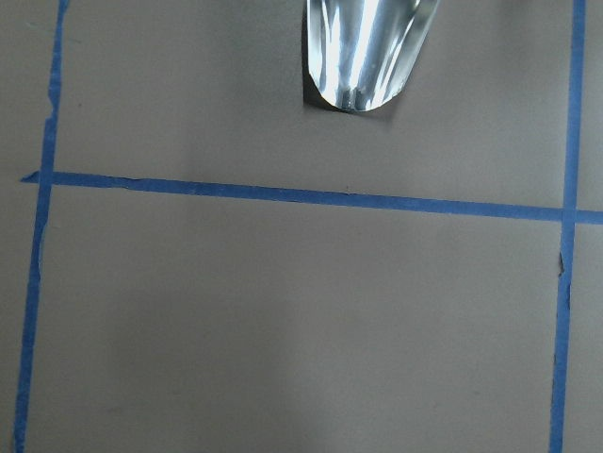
How far does pixel [528, 83] sit from pixel [553, 404], in m?
0.245

how far is it pixel [11, 29] to pixel [359, 122]
Use m.
0.278

How far from the camera would you say pixel [553, 404] is, in m?
0.328

Could you tell me how far apart pixel [273, 221] and pixel [522, 126] really are, in m?
0.204

